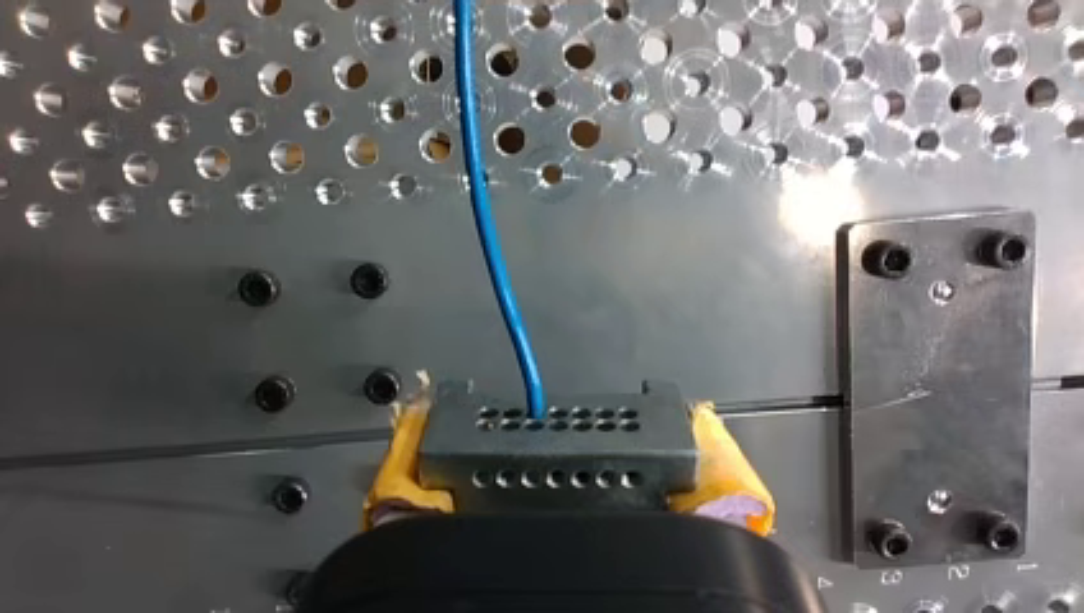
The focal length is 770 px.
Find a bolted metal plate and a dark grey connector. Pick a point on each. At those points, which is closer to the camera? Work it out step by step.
Bolted metal plate: pixel (931, 384), depth: about 21.3 cm
Dark grey connector: pixel (558, 430), depth: about 11.6 cm
Compare the depths: 11.6 < 21.3
Closer to the camera: dark grey connector
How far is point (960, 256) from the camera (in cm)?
20.6
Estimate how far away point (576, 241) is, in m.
0.21
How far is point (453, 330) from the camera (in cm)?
21.5
